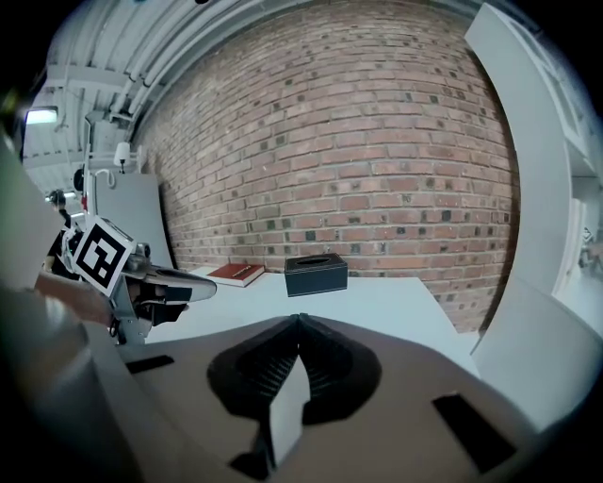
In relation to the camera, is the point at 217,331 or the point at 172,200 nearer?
the point at 217,331

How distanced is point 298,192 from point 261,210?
187mm

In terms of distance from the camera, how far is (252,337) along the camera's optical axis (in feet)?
0.232

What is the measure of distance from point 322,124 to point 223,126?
0.526m

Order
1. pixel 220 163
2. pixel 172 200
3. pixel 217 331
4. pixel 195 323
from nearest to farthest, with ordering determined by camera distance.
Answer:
pixel 217 331, pixel 195 323, pixel 220 163, pixel 172 200

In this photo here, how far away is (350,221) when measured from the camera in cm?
50.5

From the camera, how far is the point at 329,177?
49.1 centimetres

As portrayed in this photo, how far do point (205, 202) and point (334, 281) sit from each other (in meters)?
0.795

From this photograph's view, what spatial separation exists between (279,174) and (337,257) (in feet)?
1.305

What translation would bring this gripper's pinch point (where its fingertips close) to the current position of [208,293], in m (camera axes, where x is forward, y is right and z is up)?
(0.066, -0.122, -0.019)

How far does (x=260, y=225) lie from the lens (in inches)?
24.87

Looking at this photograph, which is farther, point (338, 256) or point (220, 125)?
point (220, 125)

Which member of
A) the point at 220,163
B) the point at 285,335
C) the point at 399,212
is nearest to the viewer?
the point at 285,335

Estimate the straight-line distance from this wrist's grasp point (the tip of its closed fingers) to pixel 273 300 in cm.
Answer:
37.0

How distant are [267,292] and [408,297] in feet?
1.514

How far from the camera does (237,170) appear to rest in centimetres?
60.1

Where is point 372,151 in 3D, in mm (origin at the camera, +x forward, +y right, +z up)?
(418, 250, 319)

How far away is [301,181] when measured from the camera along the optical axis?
0.527 m

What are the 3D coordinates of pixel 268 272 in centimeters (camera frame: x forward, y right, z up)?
(67.7, -15.7, -14.5)

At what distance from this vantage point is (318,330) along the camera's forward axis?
81 mm

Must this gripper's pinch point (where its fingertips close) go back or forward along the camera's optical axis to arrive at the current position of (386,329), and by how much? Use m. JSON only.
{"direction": "forward", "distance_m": 0.155}

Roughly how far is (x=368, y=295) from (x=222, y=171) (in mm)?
837

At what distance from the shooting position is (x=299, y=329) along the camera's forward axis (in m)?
0.101

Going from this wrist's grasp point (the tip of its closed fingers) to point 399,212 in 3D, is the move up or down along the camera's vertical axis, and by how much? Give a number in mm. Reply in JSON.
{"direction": "up", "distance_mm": 158}

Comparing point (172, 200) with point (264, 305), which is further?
point (172, 200)

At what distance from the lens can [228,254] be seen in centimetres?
74.1

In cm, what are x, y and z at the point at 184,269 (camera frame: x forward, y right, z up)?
(96.6, -96.0, -22.1)
